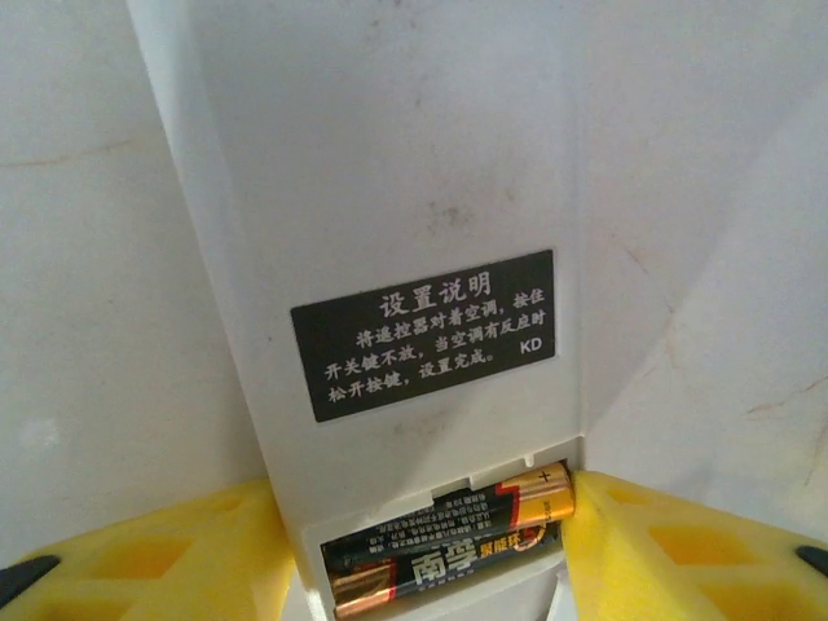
lateral offset of the black label at (386, 346) from the gripper fingers (cm)?
0.5 left

Distance of the black label at (386, 346) from the lens (cm)?
6.8

In the wrist image, what vertical offset does the black label at (386, 346) have from the end effector's pointing axis (cm)?
3.8 up

